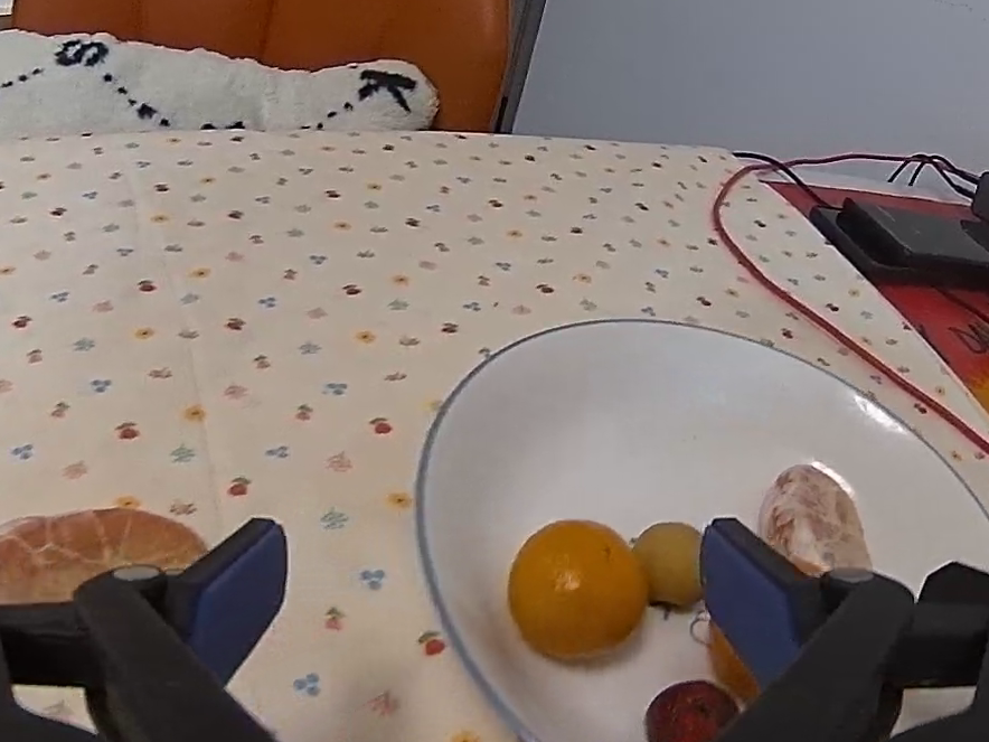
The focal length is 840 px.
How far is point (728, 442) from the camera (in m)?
0.305
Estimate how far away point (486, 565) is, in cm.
22.8
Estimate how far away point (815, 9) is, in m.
1.078
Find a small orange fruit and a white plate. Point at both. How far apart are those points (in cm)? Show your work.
Small orange fruit: at (578, 590), depth ≈ 20.9 cm
White plate: at (622, 423), depth ≈ 29.7 cm
Gap in the image plane ≈ 4.2 cm
Depth gap = 29.7 - 20.9 = 8.8 cm
Total distance = √(gap in the image plane² + depth gap²) = √(4.2² + 8.8²) = 9.8 cm
